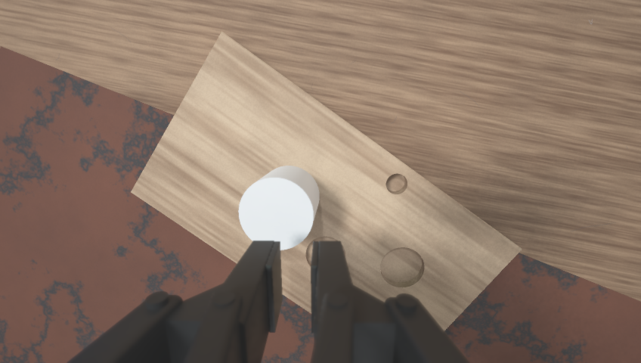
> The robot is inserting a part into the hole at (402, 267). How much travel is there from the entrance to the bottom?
around 0.5 cm
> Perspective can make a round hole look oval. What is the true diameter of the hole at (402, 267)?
around 2.3 cm
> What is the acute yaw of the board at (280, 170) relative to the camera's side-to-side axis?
around 35 deg
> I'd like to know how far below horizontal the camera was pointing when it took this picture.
around 78 deg
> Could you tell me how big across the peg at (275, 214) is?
around 3.1 cm
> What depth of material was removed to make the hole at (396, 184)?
around 0.7 cm
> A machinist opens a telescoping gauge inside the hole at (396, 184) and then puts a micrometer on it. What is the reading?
around 1.1 cm
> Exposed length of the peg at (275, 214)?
around 3.2 cm
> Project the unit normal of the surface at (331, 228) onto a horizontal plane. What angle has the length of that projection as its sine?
around 0 deg
